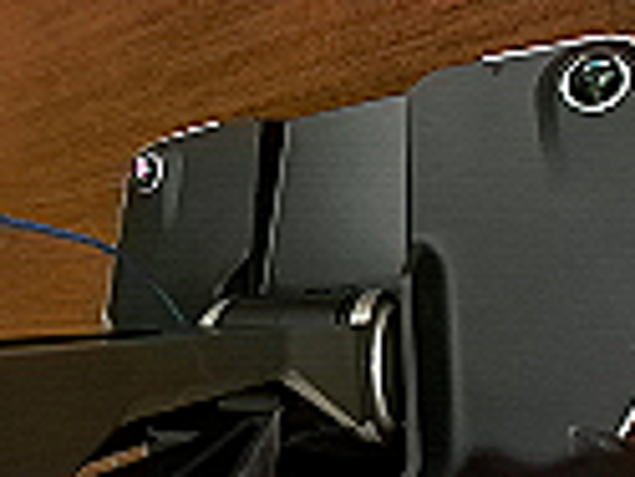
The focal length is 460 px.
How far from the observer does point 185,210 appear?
0.612 metres

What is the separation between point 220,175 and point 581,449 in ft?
1.578

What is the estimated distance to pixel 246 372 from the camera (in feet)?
0.816

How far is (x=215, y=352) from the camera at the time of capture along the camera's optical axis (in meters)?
0.231

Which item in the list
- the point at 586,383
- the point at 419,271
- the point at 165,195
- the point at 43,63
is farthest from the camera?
the point at 43,63

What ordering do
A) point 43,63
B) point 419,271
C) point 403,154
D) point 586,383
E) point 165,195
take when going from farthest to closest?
point 43,63, point 165,195, point 403,154, point 419,271, point 586,383

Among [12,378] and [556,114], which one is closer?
[12,378]

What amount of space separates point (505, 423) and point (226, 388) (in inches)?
10.14

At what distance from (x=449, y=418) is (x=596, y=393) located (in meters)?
0.120

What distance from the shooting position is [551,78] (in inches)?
16.58

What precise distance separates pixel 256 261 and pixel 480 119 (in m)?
0.291

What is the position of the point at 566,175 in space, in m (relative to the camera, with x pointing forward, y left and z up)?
(0.400, -0.226, 0.058)

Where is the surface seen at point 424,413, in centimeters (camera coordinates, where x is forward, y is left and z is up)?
(39.6, -9.4, -15.4)

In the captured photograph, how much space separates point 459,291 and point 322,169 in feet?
0.791

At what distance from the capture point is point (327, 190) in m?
0.554

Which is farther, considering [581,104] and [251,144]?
[251,144]

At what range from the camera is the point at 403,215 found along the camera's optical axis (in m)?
0.484

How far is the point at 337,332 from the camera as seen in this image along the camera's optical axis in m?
0.338

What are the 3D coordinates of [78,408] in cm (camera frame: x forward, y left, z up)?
(17.3, 8.6, -6.2)

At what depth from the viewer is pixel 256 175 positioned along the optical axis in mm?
569

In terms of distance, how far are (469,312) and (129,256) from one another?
1.489 feet

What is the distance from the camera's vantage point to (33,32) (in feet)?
3.551

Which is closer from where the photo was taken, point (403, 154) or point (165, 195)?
point (403, 154)
